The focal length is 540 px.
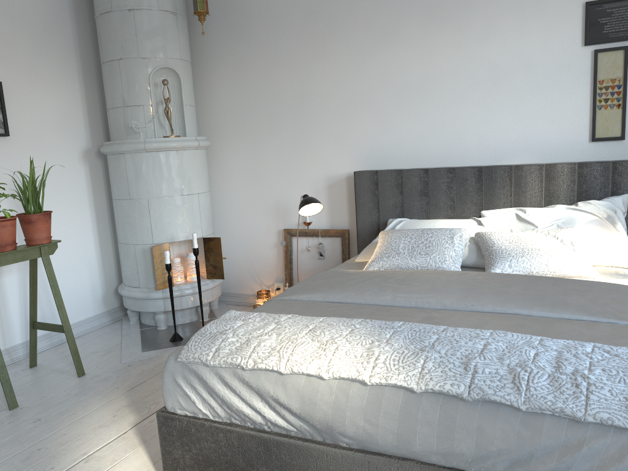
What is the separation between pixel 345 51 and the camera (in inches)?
144

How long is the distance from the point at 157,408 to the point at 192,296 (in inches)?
51.0

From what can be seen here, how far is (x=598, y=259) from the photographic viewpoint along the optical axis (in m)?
2.76

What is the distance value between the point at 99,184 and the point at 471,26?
2.82 meters

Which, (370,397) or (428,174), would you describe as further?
(428,174)

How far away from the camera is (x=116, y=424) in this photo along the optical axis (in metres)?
2.54

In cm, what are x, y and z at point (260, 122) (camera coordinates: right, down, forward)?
(-40, -92, 406)

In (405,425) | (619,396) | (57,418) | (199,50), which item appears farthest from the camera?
(199,50)

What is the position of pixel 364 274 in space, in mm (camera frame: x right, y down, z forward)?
(246, 141, 2645)

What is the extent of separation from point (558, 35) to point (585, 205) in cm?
99

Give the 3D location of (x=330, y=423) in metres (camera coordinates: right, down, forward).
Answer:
(0.05, 0.52, 1.60)

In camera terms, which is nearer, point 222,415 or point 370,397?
point 370,397

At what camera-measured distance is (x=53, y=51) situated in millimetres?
3692

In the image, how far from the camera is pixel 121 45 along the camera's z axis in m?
3.60

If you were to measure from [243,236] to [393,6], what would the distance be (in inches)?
78.5

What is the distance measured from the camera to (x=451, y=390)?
57.8 inches

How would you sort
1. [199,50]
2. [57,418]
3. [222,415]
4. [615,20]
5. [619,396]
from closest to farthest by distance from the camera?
1. [619,396]
2. [222,415]
3. [57,418]
4. [615,20]
5. [199,50]

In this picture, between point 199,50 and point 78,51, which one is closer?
point 78,51

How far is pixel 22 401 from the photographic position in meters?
2.86

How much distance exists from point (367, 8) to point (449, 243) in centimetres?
174

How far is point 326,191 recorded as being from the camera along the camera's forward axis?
12.9ft

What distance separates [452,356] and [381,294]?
0.77 meters

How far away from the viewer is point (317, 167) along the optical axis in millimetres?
3921
